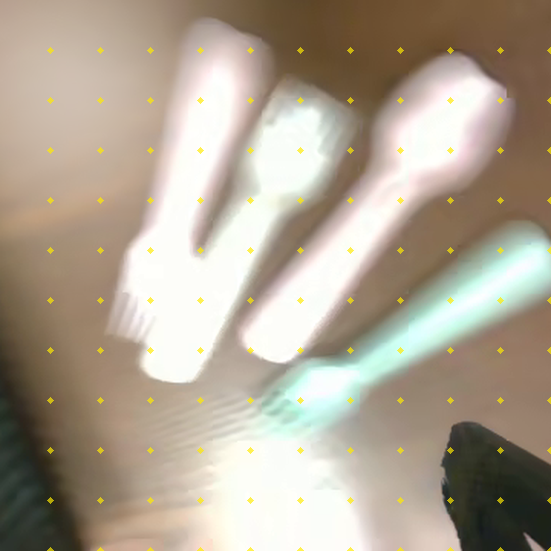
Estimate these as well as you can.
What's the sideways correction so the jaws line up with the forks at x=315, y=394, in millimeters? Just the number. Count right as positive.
+52
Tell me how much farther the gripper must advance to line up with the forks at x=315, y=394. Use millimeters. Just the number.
127
